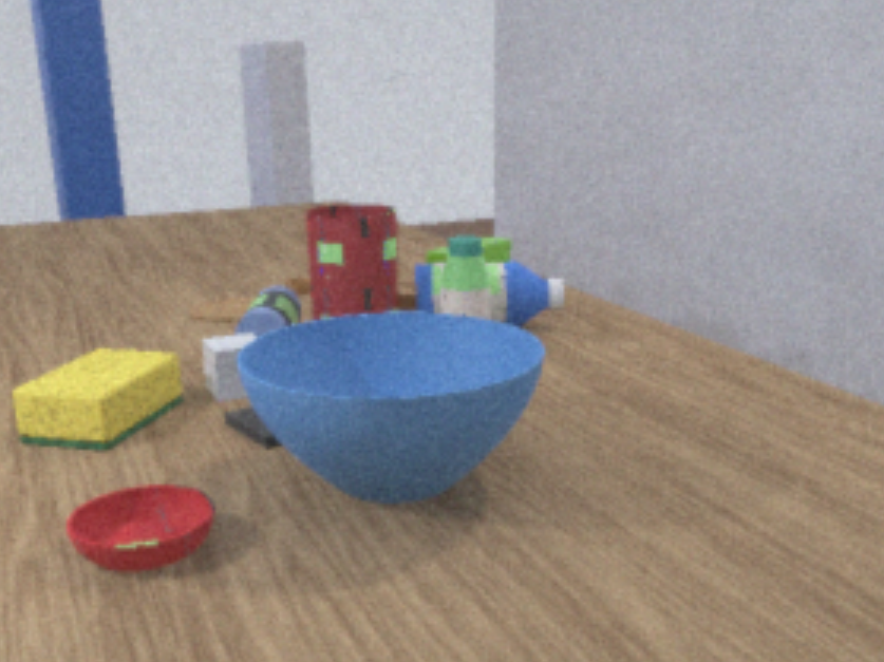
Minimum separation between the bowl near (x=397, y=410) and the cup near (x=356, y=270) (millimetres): 197 mm
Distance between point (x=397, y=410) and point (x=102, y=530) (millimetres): 184 mm
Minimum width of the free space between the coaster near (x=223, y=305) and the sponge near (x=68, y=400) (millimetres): 233 mm
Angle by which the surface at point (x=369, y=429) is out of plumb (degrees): 19°
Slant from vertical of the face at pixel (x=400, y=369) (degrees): 31°
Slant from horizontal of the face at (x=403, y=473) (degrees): 50°
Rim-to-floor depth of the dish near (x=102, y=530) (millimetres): 17 mm
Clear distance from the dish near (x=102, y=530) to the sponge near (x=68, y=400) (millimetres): 117 mm
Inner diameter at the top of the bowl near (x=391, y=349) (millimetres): 180 mm
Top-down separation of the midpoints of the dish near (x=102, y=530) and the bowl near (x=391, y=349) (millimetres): 160 mm
